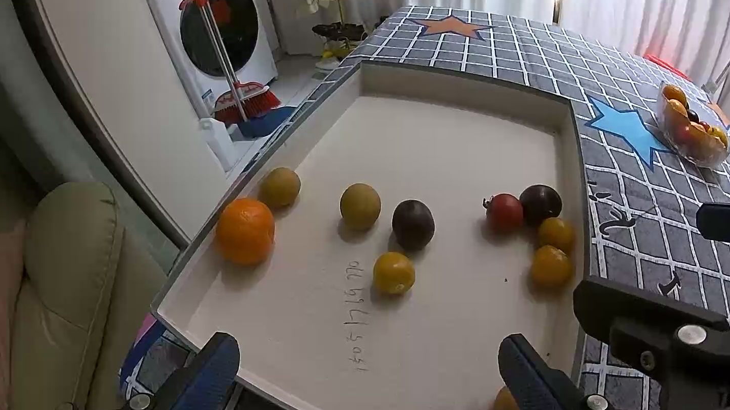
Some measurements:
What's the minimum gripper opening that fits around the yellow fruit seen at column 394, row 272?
About 2cm across.
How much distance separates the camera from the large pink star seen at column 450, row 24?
About 44cm from the camera.
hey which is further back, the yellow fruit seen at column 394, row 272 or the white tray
The white tray is the farther one.
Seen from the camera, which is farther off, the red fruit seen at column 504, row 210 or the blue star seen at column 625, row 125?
The blue star, I'd say.
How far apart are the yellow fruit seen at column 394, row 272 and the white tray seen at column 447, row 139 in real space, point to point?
Somewhere around 14cm.
